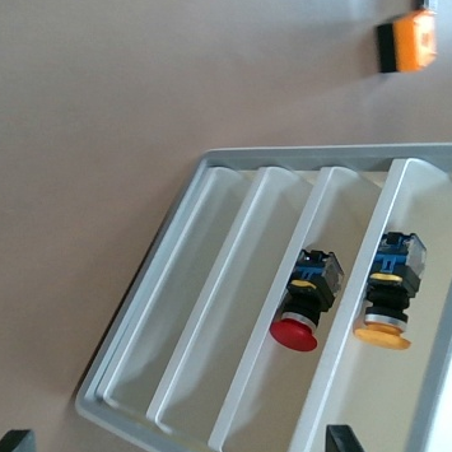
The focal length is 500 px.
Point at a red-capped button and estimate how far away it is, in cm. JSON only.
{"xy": [290, 332], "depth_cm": 37.5}
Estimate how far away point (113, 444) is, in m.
0.493
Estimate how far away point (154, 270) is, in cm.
47.4
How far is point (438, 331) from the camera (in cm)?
30.1
